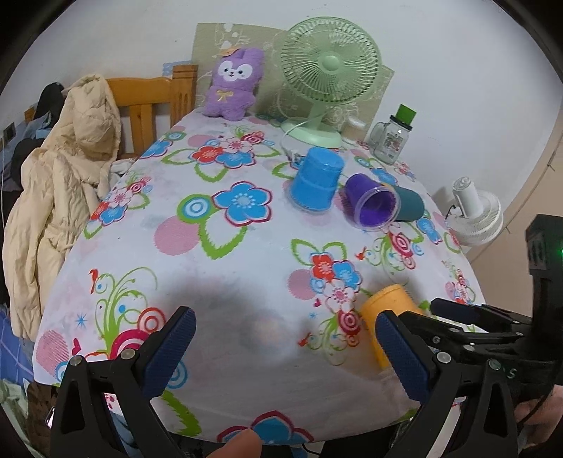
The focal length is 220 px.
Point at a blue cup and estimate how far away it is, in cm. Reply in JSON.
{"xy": [315, 181], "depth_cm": 27.4}
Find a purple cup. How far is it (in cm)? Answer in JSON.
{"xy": [376, 204], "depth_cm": 33.5}
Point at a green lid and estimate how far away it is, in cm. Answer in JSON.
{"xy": [405, 115], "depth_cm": 43.9}
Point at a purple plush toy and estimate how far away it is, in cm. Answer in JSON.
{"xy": [237, 73], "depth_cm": 40.7}
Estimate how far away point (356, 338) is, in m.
0.202
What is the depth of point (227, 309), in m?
0.193
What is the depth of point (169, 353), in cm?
7.6
